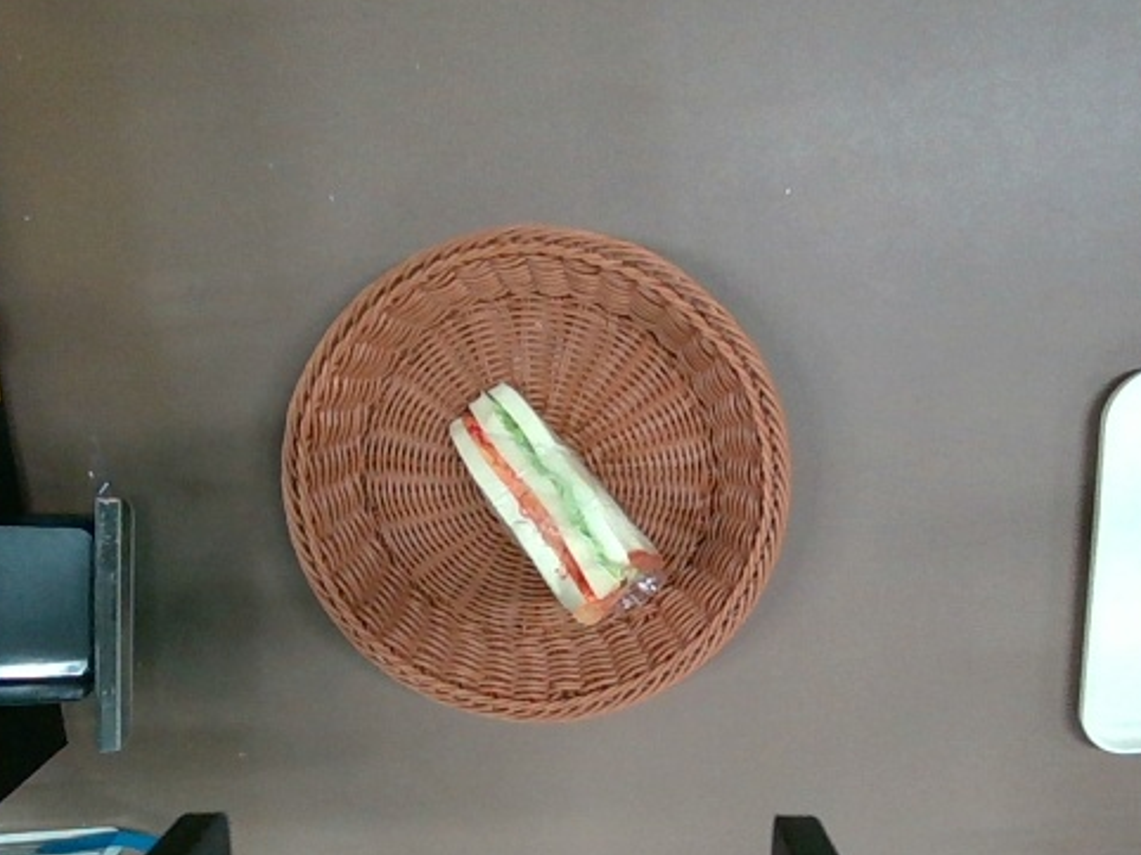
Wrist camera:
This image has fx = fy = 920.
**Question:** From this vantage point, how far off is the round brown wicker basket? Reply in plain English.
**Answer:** In this image, the depth of the round brown wicker basket is roughly 0.549 m.

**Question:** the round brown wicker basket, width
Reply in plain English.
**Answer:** The width across the round brown wicker basket works out to 0.290 m.

